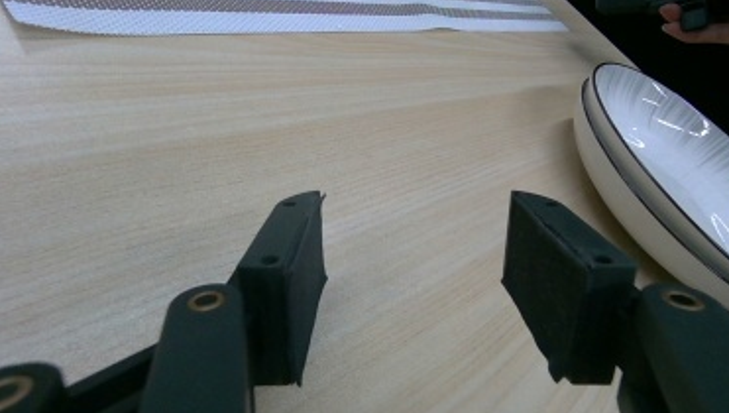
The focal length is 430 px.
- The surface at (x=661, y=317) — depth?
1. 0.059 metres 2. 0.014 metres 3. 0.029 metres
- 1
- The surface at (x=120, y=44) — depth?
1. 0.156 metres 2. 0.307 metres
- 1
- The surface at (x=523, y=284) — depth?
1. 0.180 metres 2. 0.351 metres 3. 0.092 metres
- 3
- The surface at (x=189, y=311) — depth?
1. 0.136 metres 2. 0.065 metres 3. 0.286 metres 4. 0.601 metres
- 2
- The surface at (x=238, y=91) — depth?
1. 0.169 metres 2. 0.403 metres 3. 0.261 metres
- 1
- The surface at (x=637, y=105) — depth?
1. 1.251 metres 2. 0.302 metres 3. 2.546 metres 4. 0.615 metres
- 2
